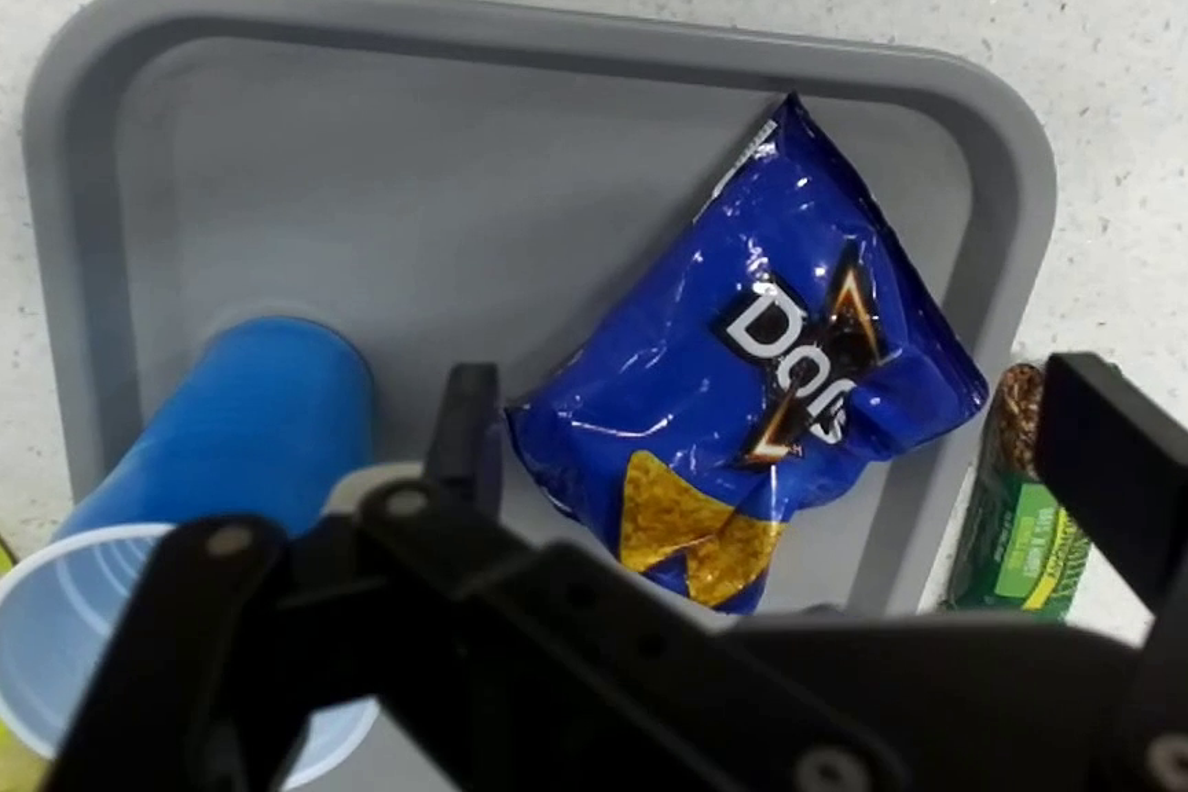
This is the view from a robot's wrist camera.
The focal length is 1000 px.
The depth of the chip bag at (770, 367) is eleven inches.
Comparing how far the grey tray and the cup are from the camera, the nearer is the cup.
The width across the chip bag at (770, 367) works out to five inches.
